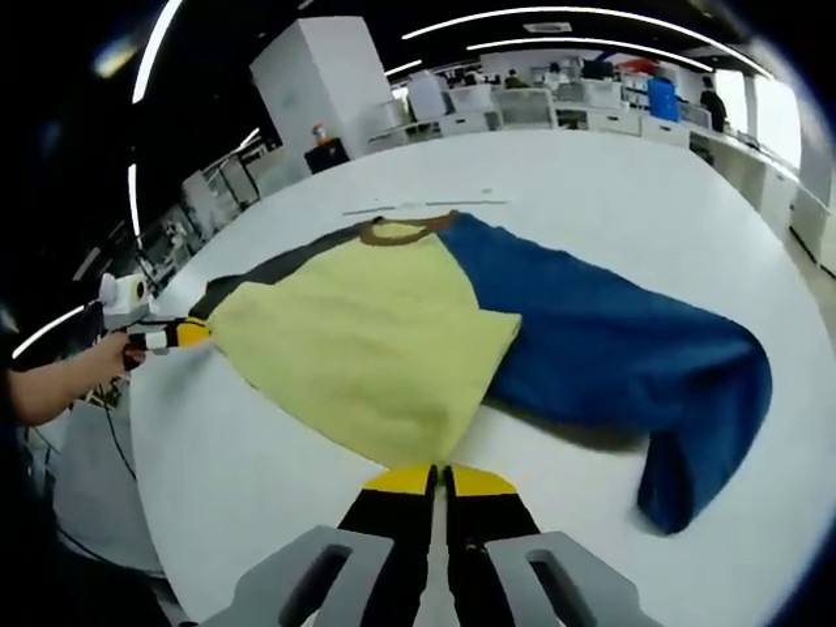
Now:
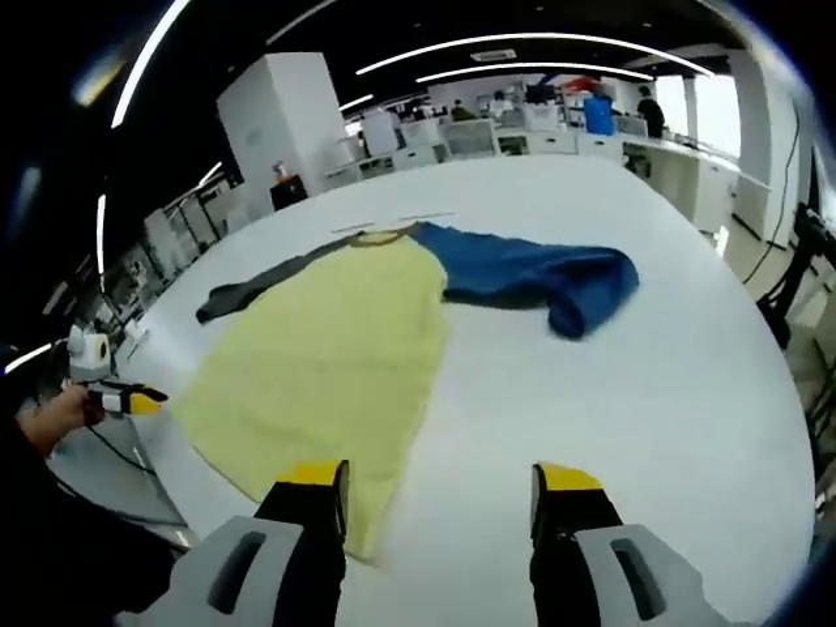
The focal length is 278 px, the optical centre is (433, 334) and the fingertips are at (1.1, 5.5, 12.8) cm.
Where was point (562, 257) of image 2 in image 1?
[685, 352]
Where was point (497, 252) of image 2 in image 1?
[570, 293]
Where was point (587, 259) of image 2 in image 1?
[718, 358]
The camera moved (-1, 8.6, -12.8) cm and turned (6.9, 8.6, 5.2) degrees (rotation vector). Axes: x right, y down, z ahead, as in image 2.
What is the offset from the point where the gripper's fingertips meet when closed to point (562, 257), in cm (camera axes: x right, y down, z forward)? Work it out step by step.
Same point in image 1: (685, 352)
Lens distortion: large, but it has little effect on this depth
Without the rotation = (685, 352) rotated by (-6.9, -8.6, -5.2) degrees = (621, 363)
Shift in y = 363 − 257 = 106 px
Pixels from centre = 363 − 334 = 29 px
Depth = (focal length × move down − pixels from centre × move ahead) / shift = (278 × 8.6 − 29 × (-12.8)) / 106 = (2390.8 − (-371.2)) / 106 = 2762 / 106 = 26.1 cm
Right of the camera ≈ 13.6 cm
Down from the camera ≈ -7.9 cm
From the fingertips = (right, down, depth) − fingertips = (13.6, -7.9, 26.1) − (1.1, 5.5, 12.8) = (12.5, -13.4, 13.3) cm
Between the fingers? no
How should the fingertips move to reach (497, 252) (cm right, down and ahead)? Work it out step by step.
Same point in image 1: (570, 293)
Lens distortion: small
Without the rotation = (570, 293) rotated by (-6.9, -8.6, -5.2) degrees = (518, 319)
Shift in y = 319 − 252 = 67 px
Pixels from centre = 319 − 334 = -15 px
Depth = (focal length × move down − pixels from centre × move ahead) / shift = (278 × 8.6 − (-15) × (-12.8)) / 67 = (2390.8 − 192) / 67 = 2198.8 / 67 = 32.8 cm
Right of the camera ≈ 7.9 cm
Down from the camera ≈ -10.1 cm
From the fingertips = (right, down, depth) − fingertips = (7.9, -10.1, 32.8) − (1.1, 5.5, 12.8) = (6.8, -15.6, 20.0) cm
Between the fingers? no
